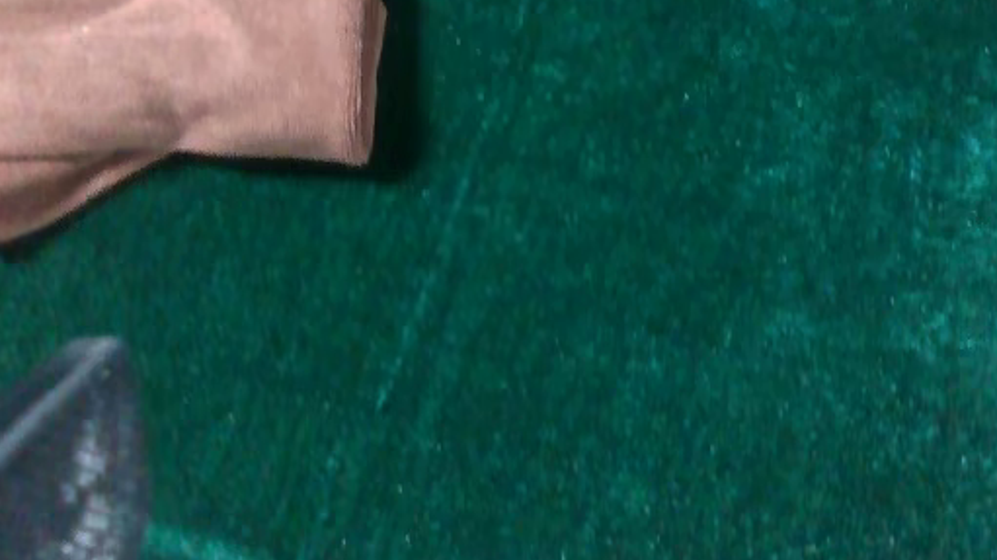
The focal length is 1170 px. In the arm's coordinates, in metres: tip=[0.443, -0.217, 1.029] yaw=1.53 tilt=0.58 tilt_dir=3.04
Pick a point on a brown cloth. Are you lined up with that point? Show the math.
Brown cloth: at (88, 63)
Going straight down, the gripper lands at: (528, 358)
Gap right in the image ≈ -0.149 m
Gap up in the image ≈ 0.099 m
Image right, in the arm's axes = (cos(yaw), sin(yaw)) = (cos(1.53), sin(1.53)) = (0.041, 0.999)
Image up, in the arm's axes = (-sin(yaw), cos(yaw)) = (-0.999, 0.041)
Move = gap right × image right + gap up × image up = -0.149 × (0.041, 0.999) + 0.099 × (-0.999, 0.041) = (-0.105, -0.145) m
Goal = tip + move = (0.443, -0.217) + (-0.105, -0.145) = (0.338, -0.362) m
Distance to move = √((-0.105)² + (-0.145)²) = 0.179 m
Lined up (within 0.02 m)? 0.179 ≥ 0.02, so no
